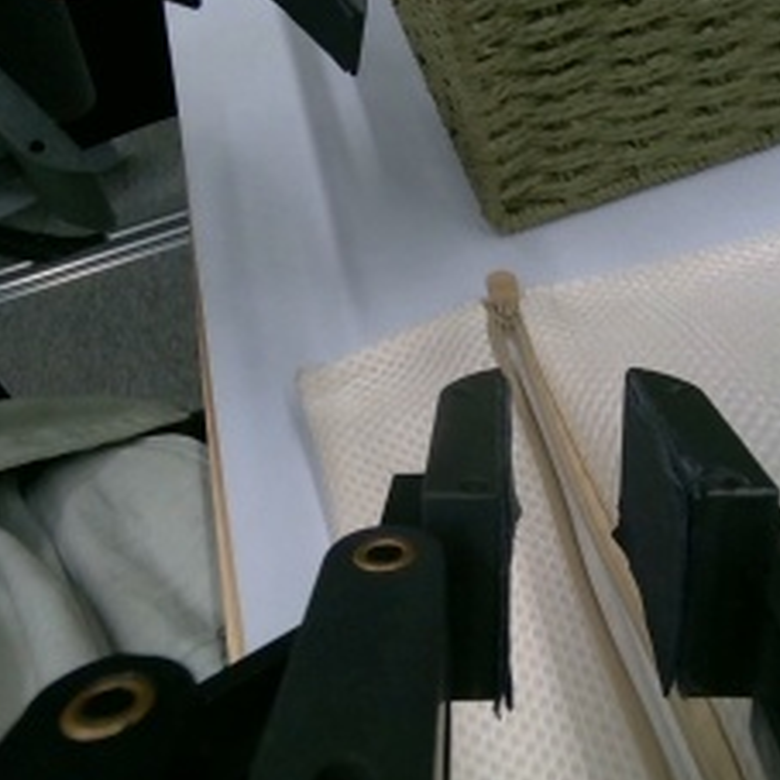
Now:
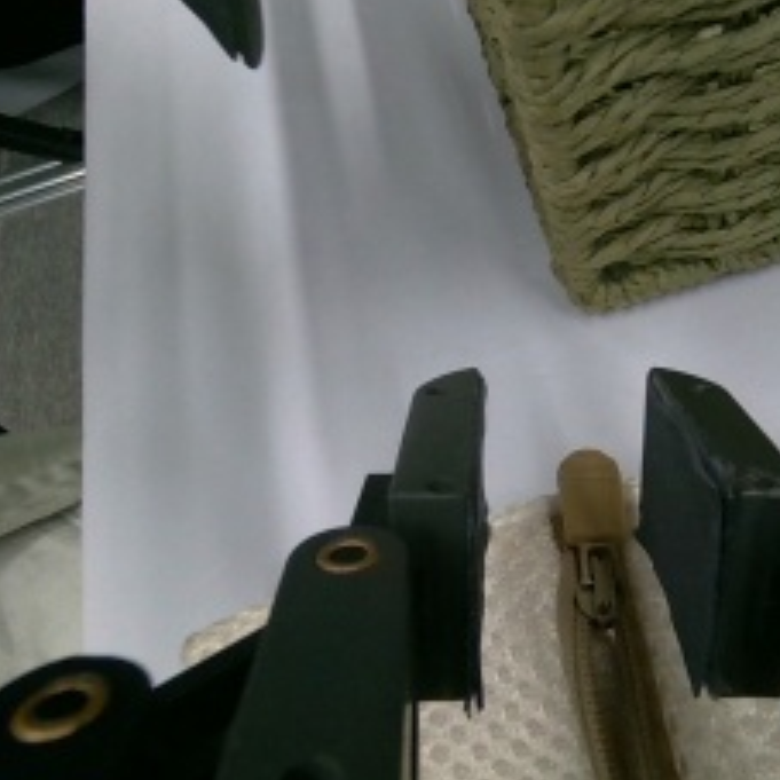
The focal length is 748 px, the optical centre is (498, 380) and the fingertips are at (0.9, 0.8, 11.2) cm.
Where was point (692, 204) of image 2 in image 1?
[549, 165]
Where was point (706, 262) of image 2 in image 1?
[560, 202]
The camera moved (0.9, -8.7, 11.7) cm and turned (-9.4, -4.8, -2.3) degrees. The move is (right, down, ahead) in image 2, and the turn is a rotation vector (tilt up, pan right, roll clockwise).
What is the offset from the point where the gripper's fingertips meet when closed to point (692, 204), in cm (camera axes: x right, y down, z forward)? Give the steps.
Same point in image 1: (549, 165)
Lens distortion: small
Corrected for the turn = (549, 165) rotated by (9.4, 4.8, 2.3) degrees = (630, 25)
Parallax in y = 25 - 204 = -179 px
Pixels from centre = 25 - 380 = -355 px
Depth = (focal length × move down - pixels from centre × move ahead) / parallax = (748 × (-8.7) - (-355) × 11.7) / (-179) = (-6507.6 - (-4153.5)) / (-179) = -2354.1 / (-179) = 13.2 cm
Right of the camera = (x - centre x) × depth / focal length = (692 - 498) × 13.2 / 748 = 3.4 cm
Down from the camera = (y - centre y) × depth / focal length = (204 - 380) × 13.2 / 748 = -3.1 cm
From the fingertips = (right, down, depth) - fingertips = (3.4, -3.1, 13.2) - (0.9, 0.8, 11.2) = (2.5, -3.9, 2.0) cm
Between the fingers? no
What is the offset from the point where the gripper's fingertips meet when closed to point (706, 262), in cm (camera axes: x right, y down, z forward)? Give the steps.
Same point in image 1: (560, 202)
Lens distortion: small
Corrected for the turn = (560, 202) rotated by (9.4, 4.8, 2.3) degrees = (639, 67)
Parallax in y = 67 - 262 = -195 px
Pixels from centre = 67 - 380 = -313 px
Depth = (focal length × move down - pixels from centre × move ahead) / parallax = (748 × (-8.7) - (-313) × 11.7) / (-195) = (-6507.6 - (-3662.1)) / (-195) = -2845.5 / (-195) = 14.6 cm
Right of the camera = (x - centre x) × depth / focal length = (706 - 498) × 14.6 / 748 = 4.1 cm
Down from the camera = (y - centre y) × depth / focal length = (262 - 380) × 14.6 / 748 = -2.3 cm
From the fingertips = (right, down, depth) - fingertips = (4.1, -2.3, 14.6) - (0.9, 0.8, 11.2) = (3.2, -3.1, 3.4) cm
Between the fingers? no
